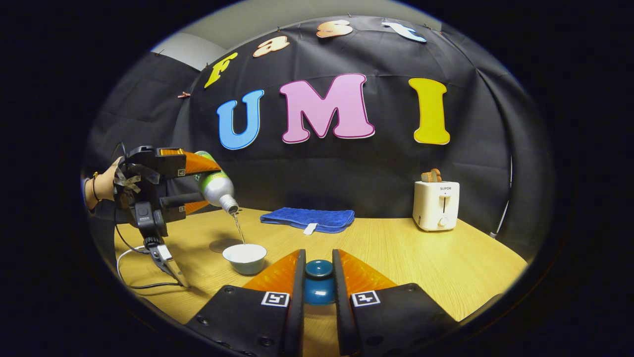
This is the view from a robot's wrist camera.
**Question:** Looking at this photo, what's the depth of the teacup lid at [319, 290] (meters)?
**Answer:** I'd estimate 0.087 meters.

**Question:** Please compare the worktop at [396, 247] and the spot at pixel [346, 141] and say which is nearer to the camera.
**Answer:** Going with the worktop at [396, 247].

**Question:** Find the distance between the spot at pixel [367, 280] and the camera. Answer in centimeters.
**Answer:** 8.1 centimeters, roughly.

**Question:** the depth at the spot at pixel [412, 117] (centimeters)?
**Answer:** Around 44.0 centimeters.

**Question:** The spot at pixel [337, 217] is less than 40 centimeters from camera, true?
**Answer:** no

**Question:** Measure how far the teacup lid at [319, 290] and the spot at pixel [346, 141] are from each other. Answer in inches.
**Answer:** The distance is about 21.7 inches.

